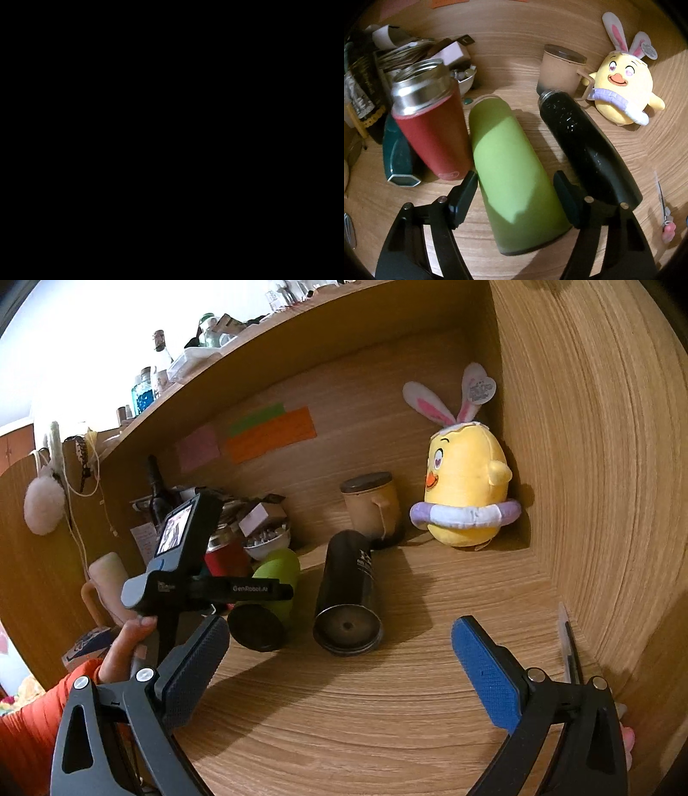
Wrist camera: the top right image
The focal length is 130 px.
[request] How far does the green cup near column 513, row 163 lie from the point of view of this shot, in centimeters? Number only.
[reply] 10.2
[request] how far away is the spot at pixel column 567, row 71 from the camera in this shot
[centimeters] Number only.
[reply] 20.1
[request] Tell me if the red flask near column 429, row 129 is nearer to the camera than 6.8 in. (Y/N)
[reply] Y
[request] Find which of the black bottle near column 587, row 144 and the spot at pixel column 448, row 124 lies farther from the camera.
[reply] black bottle near column 587, row 144
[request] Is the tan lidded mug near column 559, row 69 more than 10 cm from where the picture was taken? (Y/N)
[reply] Y
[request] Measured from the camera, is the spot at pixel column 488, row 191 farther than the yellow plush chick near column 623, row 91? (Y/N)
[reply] N
